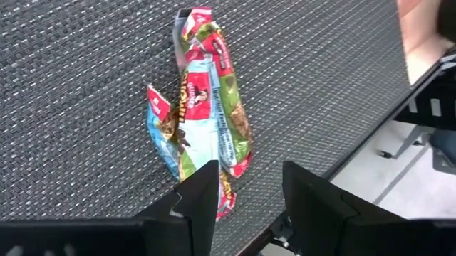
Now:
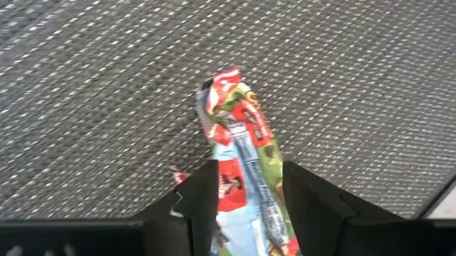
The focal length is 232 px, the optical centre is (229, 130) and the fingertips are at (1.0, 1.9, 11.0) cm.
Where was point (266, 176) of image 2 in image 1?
[224, 104]
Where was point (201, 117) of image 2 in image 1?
[175, 45]
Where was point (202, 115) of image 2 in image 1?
[176, 43]
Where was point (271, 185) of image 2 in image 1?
[227, 112]
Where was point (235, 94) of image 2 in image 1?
[208, 26]
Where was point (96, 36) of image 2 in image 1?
out of view
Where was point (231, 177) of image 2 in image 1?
[201, 89]
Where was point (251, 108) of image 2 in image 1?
[220, 40]
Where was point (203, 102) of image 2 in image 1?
[179, 28]
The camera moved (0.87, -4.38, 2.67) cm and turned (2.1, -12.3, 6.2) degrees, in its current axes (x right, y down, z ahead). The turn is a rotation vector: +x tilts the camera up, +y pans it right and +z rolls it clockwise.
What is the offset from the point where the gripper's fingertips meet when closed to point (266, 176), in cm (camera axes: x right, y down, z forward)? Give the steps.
In image 1: (224, 104)
Lens distortion: small
Corrected for the turn = (224, 104) rotated by (-2.1, 12.3, -6.2) degrees = (272, 110)
Parallax in y = 110 - 176 = -66 px
Pixels from centre = 110 - 130 = -20 px
Depth = (focal length * move down - pixels from centre * move ahead) / parallax = (232 * (-4.38) - (-20) * 2.67) / (-66) = (-1016.16 - (-53.4)) / (-66) = -962.76 / (-66) = 14.6 cm
Right of the camera = (x - centre x) * depth / focal length = (266 - 229) * 14.6 / 232 = 2.3 cm
Down from the camera = (y - centre y) * depth / focal length = (176 - 130) * 14.6 / 232 = 2.9 cm
Offset = (right, down, depth) - fingertips = (2.3, 2.9, 14.6) - (1.0, 1.9, 11.0) = (1.3, 1.0, 3.6) cm
Between the fingers? no
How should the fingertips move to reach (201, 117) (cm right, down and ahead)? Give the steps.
In image 1: (175, 45)
Lens distortion: small
Corrected for the turn = (175, 45) rotated by (-2.1, 12.3, -6.2) degrees = (218, 60)
Parallax in y = 60 - 117 = -57 px
Pixels from centre = 60 - 130 = -70 px
Depth = (focal length * move down - pixels from centre * move ahead) / parallax = (232 * (-4.38) - (-70) * 2.67) / (-57) = (-1016.16 - (-186.9)) / (-57) = -829.26 / (-57) = 14.5 cm
Right of the camera = (x - centre x) * depth / focal length = (201 - 229) * 14.5 / 232 = -1.8 cm
Down from the camera = (y - centre y) * depth / focal length = (117 - 130) * 14.5 / 232 = -0.8 cm
Offset = (right, down, depth) - fingertips = (-1.8, -0.8, 14.5) - (1.0, 1.9, 11.0) = (-2.8, -2.7, 3.5) cm
Between the fingers? no
